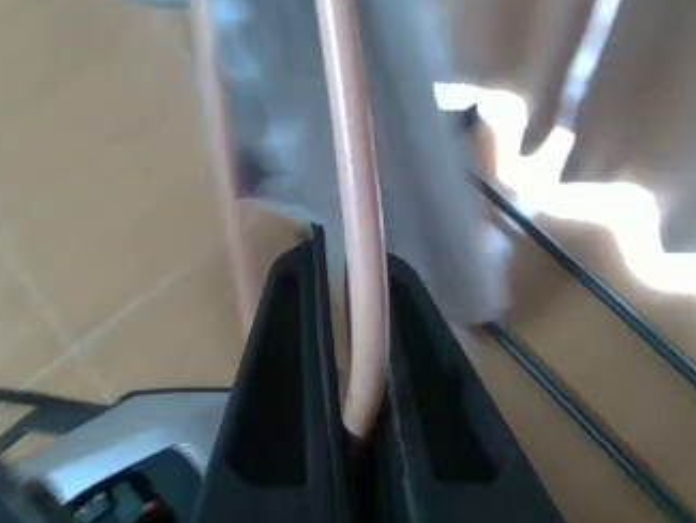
The photo places the spot at (26, 511) at a depth of 36.7 centimeters.
The camera's distance to the spot at (80, 37) comes out to 133.4 centimeters.
In this image, the depth of the spot at (78, 63) is roughly 131.6 centimeters.
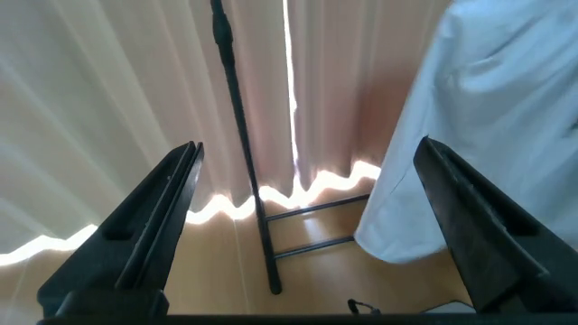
The photo places the spot at (252, 88) at a depth of 85.5 centimeters.
The camera's distance to the spot at (296, 292) comes out to 100.7 centimeters.
In this image, the depth of the spot at (30, 174) is roughly 82.7 centimeters.
